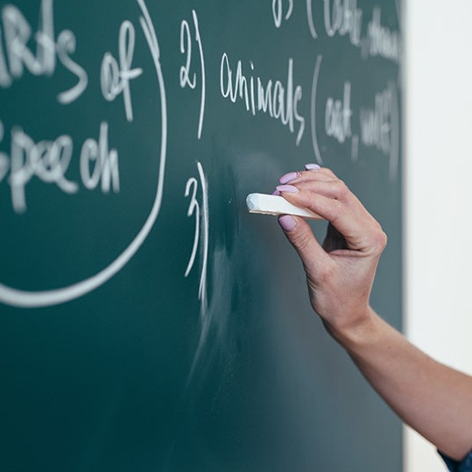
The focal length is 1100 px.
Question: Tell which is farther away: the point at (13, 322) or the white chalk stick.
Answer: That's the white chalk stick.

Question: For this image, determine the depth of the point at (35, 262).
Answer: Approximately 78.6 centimeters.

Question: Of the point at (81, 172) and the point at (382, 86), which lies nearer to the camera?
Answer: It's the point at (81, 172).

